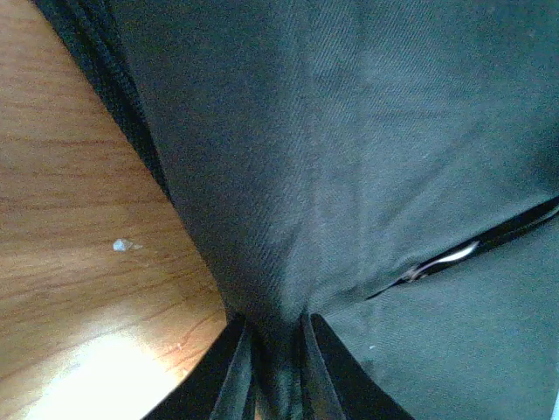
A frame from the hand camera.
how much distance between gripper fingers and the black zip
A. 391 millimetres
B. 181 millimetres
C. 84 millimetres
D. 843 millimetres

B.

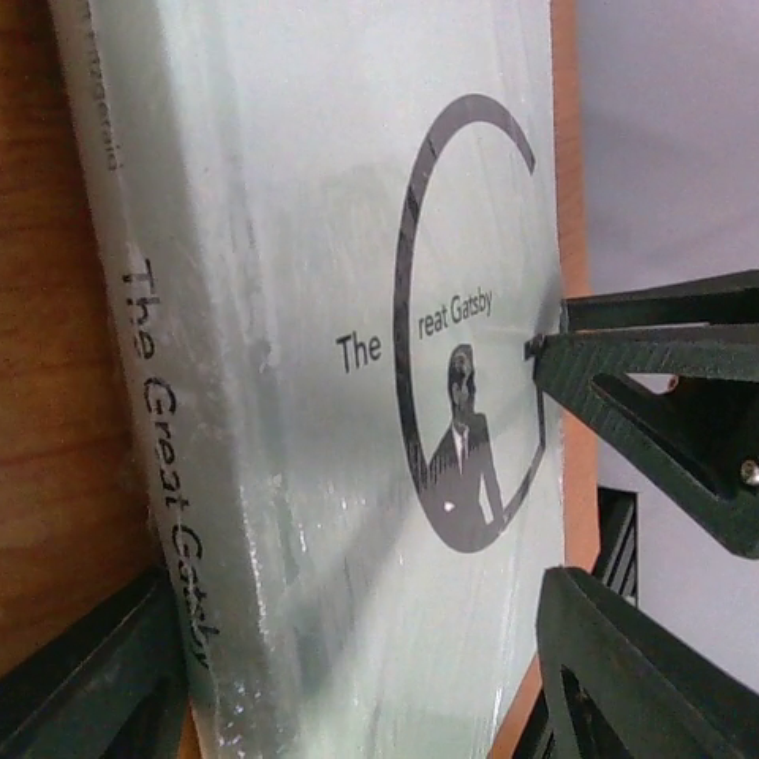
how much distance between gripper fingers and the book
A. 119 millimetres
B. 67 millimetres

B.

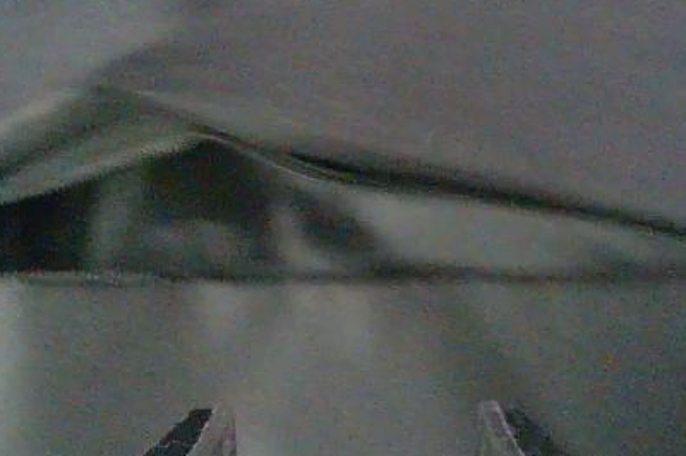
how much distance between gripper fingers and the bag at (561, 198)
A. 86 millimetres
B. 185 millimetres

A.

